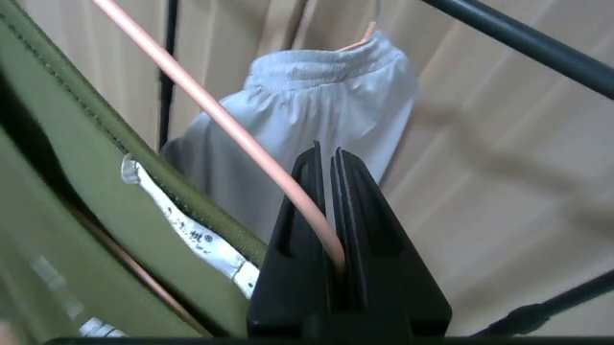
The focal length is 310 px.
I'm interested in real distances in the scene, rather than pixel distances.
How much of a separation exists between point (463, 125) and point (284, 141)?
0.417 meters

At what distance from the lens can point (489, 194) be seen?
66.1 cm

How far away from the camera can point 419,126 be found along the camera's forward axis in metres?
0.651

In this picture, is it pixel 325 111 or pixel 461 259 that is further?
pixel 461 259

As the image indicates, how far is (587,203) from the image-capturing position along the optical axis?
22.80 inches

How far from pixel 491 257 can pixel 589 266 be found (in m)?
0.180

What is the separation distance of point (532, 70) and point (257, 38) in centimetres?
51.7

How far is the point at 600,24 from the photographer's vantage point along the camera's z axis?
0.421 meters

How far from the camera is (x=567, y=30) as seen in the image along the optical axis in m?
0.443

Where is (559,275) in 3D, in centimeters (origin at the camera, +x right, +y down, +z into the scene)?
(57.5, 22.9, 69.5)

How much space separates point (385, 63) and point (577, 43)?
0.308 meters

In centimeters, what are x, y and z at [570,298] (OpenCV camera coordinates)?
(33.3, 15.6, 38.6)

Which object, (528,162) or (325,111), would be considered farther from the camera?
(528,162)

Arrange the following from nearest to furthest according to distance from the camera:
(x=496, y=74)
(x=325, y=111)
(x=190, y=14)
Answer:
(x=325, y=111), (x=496, y=74), (x=190, y=14)

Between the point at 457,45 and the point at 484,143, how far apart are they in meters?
0.198

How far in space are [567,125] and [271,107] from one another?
51.5 cm

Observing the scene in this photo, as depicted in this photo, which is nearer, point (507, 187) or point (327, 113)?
point (327, 113)

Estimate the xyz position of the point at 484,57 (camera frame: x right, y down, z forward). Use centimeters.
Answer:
(29.8, -19.8, 51.4)

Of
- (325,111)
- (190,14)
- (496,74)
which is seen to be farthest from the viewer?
(190,14)

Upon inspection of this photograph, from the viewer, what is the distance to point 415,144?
0.676 meters

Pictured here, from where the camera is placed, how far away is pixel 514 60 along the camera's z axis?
49.8 centimetres

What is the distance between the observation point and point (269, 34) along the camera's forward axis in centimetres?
66.2

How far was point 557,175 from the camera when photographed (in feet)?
1.881
